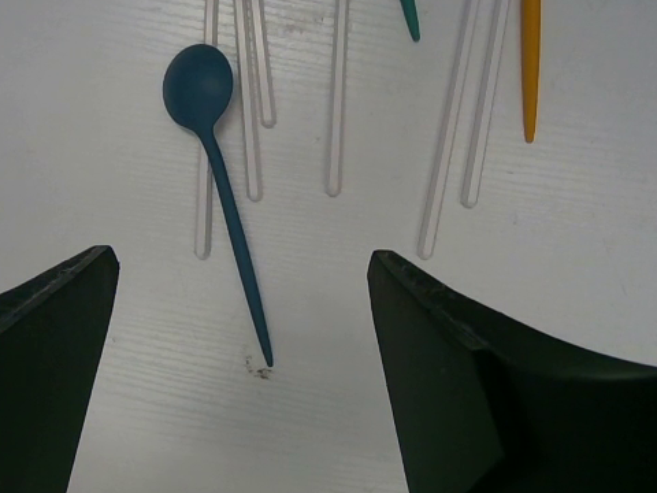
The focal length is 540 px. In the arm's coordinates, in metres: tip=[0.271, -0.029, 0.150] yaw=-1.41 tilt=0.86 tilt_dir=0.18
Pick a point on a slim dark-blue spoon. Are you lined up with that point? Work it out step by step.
Slim dark-blue spoon: at (219, 184)
Where the gripper would land if lowered vertically: (257, 225)
Gap right in the image ≈ -0.020 m
Gap up in the image ≈ 0.021 m
Image right, in the arm's axes = (cos(yaw), sin(yaw)) = (cos(-1.41), sin(-1.41)) = (0.160, -0.987)
Image up, in the arm's axes = (-sin(yaw), cos(yaw)) = (0.987, 0.160)
Move = gap right × image right + gap up × image up = -0.020 × (0.160, -0.987) + 0.021 × (0.987, 0.160) = (0.018, 0.023) m
New position = tip + move = (0.271, -0.029) + (0.018, 0.023) = (0.289, -0.006) m
Distance to move = √(0.018² + 0.023²) = 0.029 m
Lined up (within 0.02 m)? 0.029 ≥ 0.02, so no
